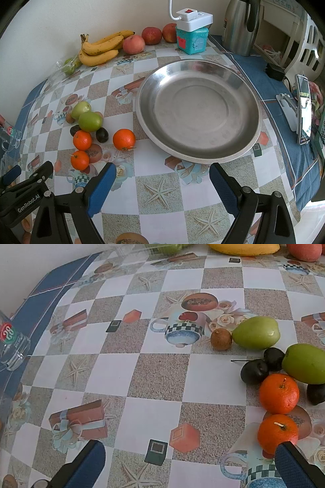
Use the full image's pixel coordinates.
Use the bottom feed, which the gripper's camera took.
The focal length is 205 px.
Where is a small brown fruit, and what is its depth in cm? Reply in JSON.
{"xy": [220, 338], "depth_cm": 22.2}
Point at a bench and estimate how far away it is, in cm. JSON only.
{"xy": [124, 376], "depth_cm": 24.5}
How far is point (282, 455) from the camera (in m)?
0.09
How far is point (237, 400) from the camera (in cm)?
20.6
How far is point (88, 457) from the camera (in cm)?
8.4
